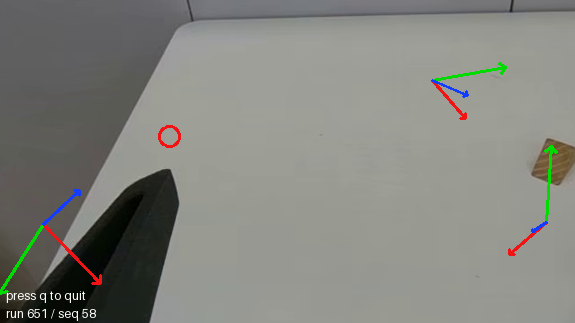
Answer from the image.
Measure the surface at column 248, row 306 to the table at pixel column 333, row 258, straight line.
7.1 centimeters.

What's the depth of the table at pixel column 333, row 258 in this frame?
41.9 centimeters.

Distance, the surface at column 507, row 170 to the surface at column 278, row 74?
26.8 centimeters.

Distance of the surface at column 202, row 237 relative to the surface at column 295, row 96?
20.4 centimeters.

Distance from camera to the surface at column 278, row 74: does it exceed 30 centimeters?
Yes.

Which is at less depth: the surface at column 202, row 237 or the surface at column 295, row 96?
The surface at column 202, row 237.

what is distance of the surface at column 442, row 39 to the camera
66.6 centimeters.

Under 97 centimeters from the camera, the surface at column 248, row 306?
Yes.

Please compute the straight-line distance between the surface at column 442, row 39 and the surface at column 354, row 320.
40.6 centimeters.

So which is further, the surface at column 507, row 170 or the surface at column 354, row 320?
The surface at column 507, row 170.

